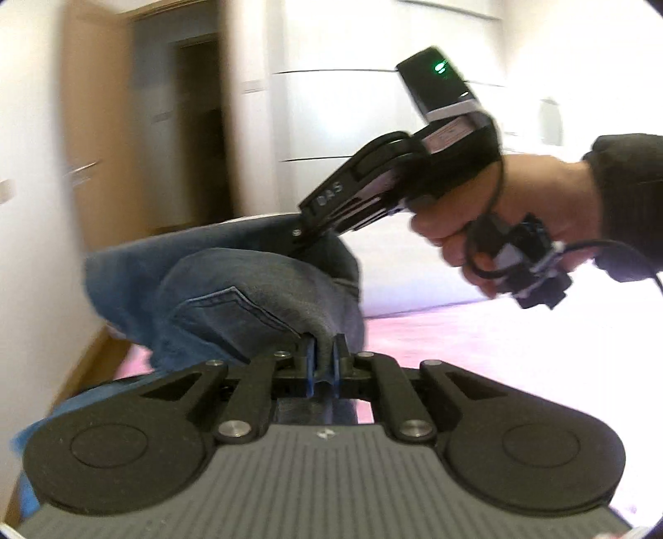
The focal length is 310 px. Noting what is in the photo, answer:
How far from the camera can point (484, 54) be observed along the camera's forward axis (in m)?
1.402

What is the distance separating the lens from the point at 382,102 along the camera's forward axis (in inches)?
62.24

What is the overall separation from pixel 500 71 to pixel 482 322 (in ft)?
5.749

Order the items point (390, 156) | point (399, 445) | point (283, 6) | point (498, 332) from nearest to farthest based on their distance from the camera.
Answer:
point (399, 445) < point (390, 156) < point (498, 332) < point (283, 6)

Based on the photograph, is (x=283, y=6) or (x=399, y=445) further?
(x=283, y=6)

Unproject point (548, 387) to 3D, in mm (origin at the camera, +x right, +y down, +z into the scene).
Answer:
(429, 242, 442)

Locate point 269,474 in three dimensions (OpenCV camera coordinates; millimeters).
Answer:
(-11, 39, 46)

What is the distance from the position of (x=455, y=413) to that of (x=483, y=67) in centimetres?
209.9

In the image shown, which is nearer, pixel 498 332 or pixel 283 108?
pixel 498 332

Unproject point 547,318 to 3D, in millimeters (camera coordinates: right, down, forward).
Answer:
(564, 142, 628)

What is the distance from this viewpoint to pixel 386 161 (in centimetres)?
15.0

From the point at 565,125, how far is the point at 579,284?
1.303 meters

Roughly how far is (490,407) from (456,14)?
2.131 metres

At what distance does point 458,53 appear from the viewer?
1.417 meters

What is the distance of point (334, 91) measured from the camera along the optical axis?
5.056 feet

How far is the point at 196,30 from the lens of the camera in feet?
5.781

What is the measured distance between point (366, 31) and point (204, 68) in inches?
53.08

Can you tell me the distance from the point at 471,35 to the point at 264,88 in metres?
1.330

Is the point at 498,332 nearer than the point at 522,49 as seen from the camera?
Yes

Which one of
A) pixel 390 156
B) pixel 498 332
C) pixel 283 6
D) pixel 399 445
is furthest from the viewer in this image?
pixel 283 6

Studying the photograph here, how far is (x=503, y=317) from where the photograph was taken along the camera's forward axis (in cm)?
65.1

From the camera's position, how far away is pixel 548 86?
135.8 centimetres

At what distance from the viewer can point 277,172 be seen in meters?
1.743
